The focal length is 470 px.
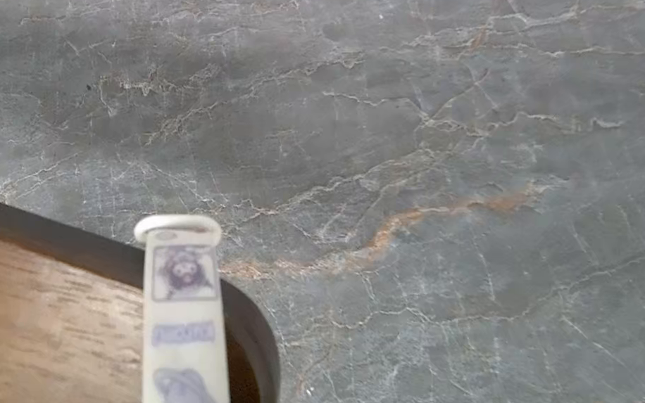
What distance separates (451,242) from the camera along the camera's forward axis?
0.899ft

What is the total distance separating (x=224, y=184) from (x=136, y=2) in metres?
0.138

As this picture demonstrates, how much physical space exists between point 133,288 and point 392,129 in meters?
0.212

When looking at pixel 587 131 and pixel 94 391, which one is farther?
pixel 587 131

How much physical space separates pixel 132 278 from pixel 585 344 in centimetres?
23.4

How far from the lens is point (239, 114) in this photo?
0.922ft

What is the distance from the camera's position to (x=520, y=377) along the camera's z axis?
261mm

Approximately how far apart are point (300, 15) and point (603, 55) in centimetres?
16.4

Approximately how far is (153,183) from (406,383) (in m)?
0.164

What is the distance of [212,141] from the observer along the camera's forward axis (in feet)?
0.904

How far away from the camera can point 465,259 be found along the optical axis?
0.273m

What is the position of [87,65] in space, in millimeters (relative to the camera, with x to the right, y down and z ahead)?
(-153, -85, 280)

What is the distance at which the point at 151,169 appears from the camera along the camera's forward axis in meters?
0.267

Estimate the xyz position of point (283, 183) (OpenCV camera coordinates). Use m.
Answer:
(-0.024, -0.010, 0.273)

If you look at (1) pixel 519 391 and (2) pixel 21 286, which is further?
(1) pixel 519 391

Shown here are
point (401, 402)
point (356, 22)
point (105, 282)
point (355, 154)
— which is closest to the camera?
point (105, 282)

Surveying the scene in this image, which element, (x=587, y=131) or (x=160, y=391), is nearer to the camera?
(x=160, y=391)

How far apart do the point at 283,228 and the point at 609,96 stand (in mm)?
183

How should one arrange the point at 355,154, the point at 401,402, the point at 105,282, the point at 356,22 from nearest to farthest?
the point at 105,282
the point at 401,402
the point at 355,154
the point at 356,22

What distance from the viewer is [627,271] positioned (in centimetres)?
27.9

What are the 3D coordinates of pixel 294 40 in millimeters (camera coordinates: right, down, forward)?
(-19, -94, 297)

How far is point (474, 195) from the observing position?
281 millimetres

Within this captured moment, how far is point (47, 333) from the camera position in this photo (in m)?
0.098
